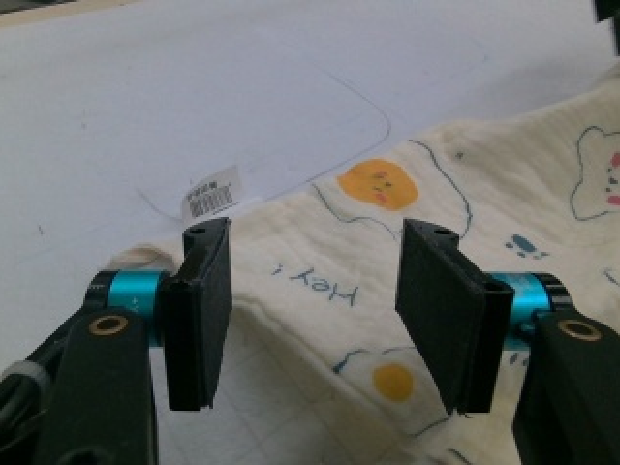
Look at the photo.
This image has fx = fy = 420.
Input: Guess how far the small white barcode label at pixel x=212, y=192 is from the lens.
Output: 18.5 centimeters
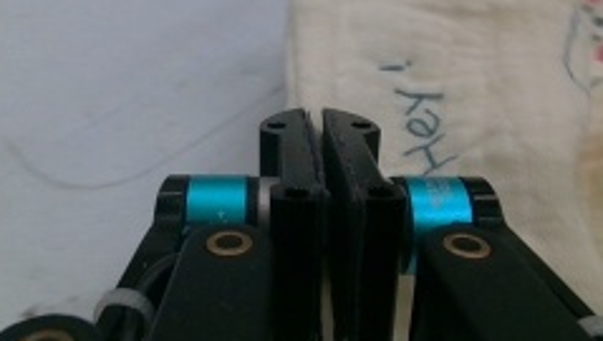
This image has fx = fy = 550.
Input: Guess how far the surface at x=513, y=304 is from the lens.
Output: 6.4 centimeters
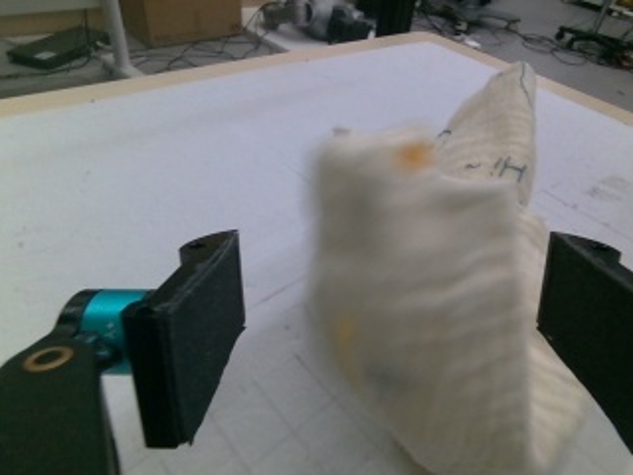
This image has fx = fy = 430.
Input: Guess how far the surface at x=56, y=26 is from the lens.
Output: 207.0 centimeters
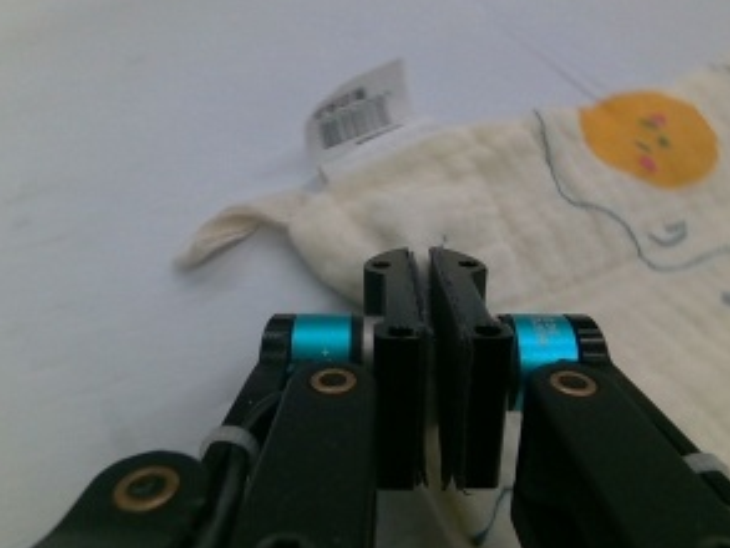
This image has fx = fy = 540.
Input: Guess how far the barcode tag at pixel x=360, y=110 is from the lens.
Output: 13.7 centimeters
